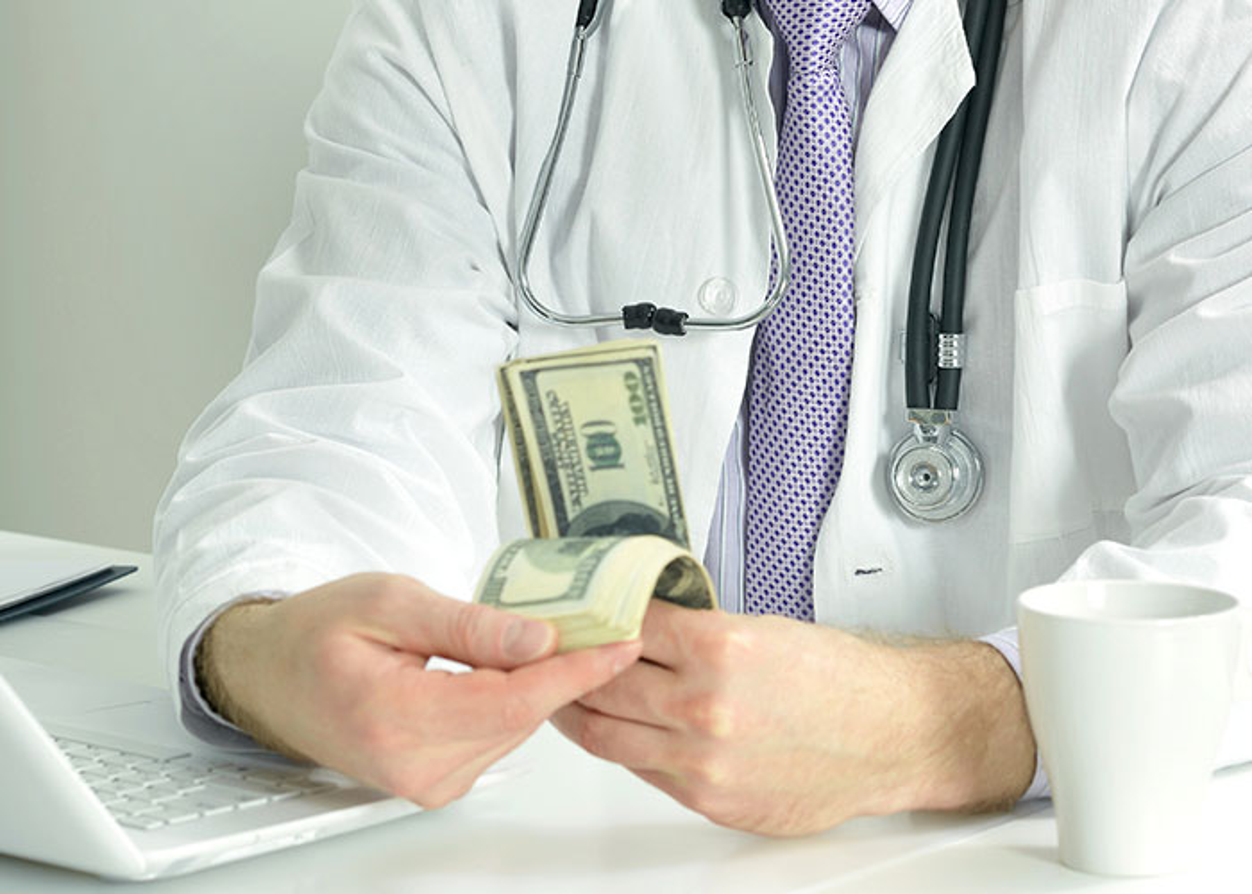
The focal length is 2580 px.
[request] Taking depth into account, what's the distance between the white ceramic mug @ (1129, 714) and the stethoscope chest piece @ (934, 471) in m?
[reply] approximately 0.462m
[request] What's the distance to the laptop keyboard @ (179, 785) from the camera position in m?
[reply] approximately 0.973m
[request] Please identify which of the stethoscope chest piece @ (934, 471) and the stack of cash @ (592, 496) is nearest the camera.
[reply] the stack of cash
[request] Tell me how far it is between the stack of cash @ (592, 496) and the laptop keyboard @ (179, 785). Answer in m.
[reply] approximately 0.190m
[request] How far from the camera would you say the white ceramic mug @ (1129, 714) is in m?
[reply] approximately 0.894m
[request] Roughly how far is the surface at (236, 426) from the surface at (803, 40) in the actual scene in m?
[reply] approximately 0.362m
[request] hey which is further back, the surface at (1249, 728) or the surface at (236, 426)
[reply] the surface at (236, 426)
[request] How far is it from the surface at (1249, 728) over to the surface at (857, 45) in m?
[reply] approximately 0.508m
